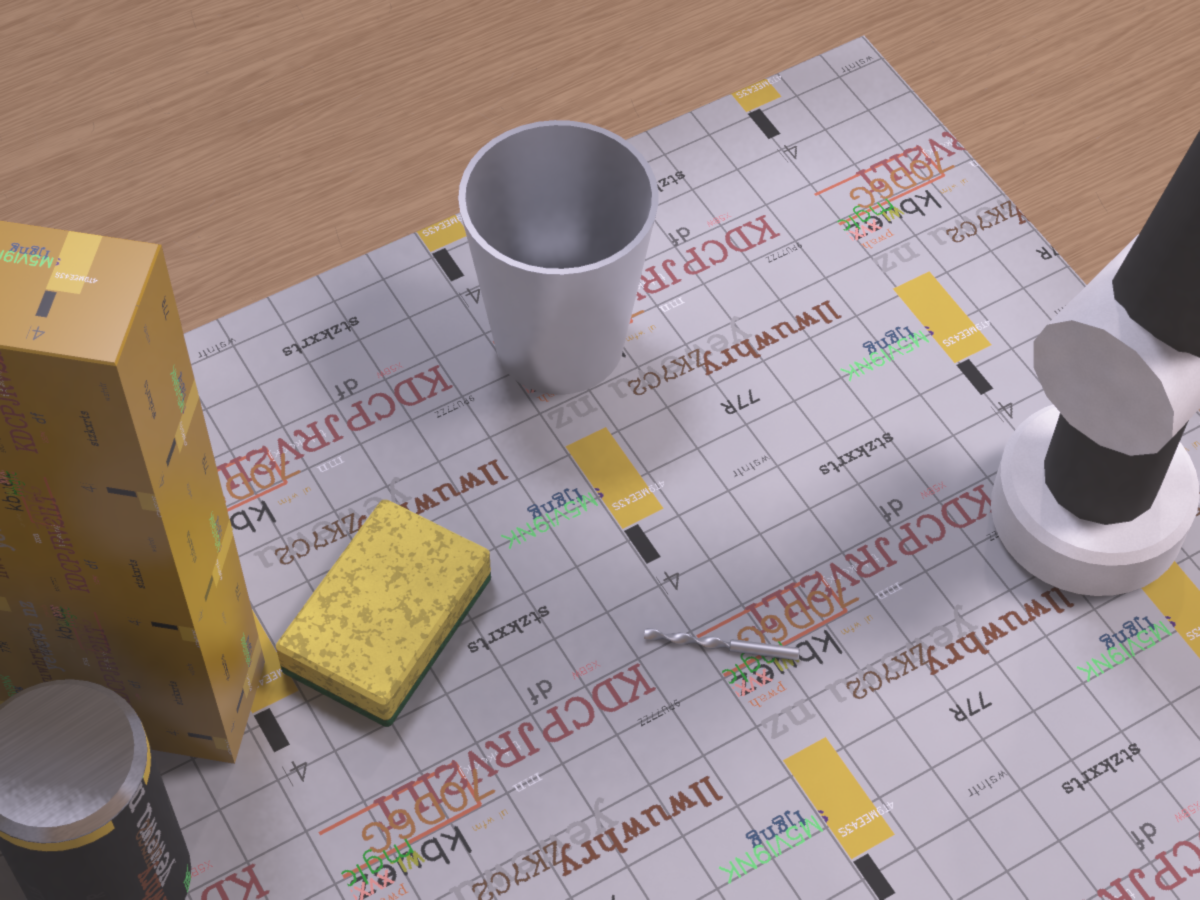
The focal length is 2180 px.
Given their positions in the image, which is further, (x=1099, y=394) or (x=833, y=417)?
(x=833, y=417)

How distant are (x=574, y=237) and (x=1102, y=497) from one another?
0.913 ft

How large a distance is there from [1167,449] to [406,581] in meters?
0.333

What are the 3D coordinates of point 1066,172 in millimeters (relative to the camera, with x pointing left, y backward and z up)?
(-426, -1991, 254)

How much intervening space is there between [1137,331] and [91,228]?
1285mm

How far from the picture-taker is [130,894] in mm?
846

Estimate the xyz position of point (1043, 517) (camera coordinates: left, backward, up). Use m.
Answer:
(-0.197, -0.968, -0.030)

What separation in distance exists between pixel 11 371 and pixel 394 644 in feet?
0.916

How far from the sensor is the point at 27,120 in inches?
79.20

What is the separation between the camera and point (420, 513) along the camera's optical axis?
100.6 cm

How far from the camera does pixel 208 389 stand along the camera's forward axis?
104.3cm

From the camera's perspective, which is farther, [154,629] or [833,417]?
[833,417]

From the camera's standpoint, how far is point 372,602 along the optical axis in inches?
37.48

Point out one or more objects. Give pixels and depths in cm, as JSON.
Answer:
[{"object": "sponge", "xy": [384, 612], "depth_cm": 94.9}]

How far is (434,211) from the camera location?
6.422 ft

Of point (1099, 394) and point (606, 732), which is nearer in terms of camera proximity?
point (1099, 394)

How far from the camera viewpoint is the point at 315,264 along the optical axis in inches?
75.69

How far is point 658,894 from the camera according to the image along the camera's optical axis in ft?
2.969
